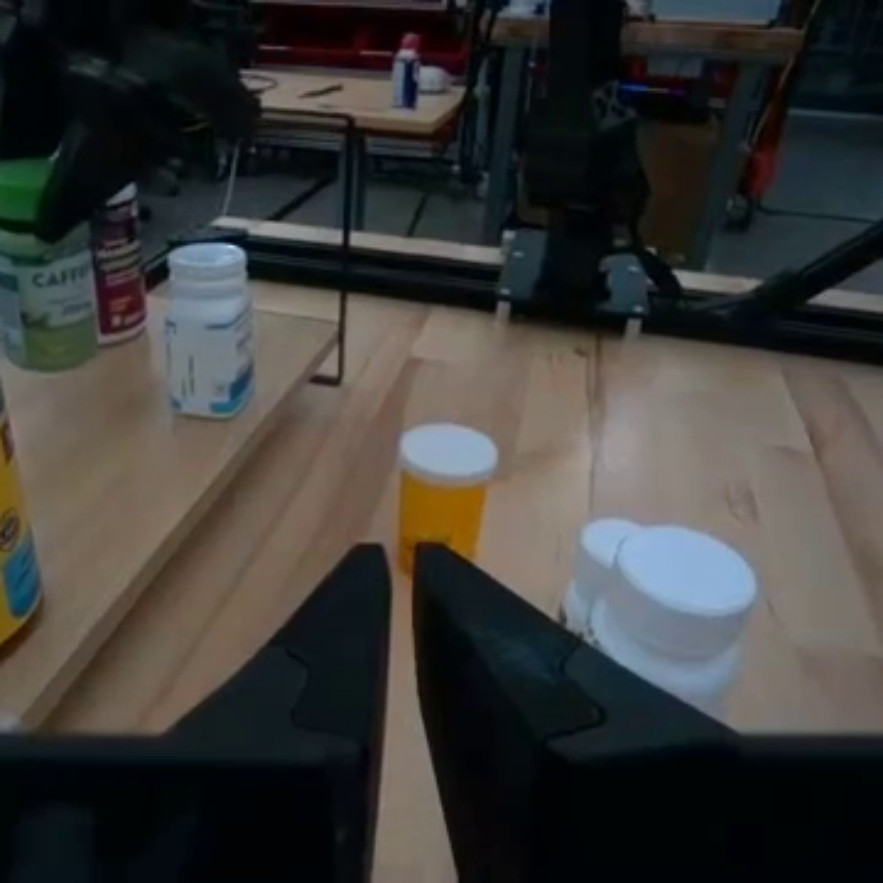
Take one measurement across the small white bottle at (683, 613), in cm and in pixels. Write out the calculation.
Physical size ≈ 4.1 cm
Endpoints: (614, 584), (740, 638)
Apparent size = √((740 - 614)² + (638 - 584)²) = 137 px
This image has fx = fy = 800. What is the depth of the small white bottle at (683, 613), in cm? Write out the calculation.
Distance from the camera = focal length · physical size / apparent size = 800 · 4.1 / 137 = 23.9 cm
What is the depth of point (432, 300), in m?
0.714
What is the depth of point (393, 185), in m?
3.738
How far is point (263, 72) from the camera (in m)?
2.279
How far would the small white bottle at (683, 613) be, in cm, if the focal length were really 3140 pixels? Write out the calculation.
Distance from the camera = focal length · physical size / apparent size = 3140 · 4.1 / 137 = 94.0 cm
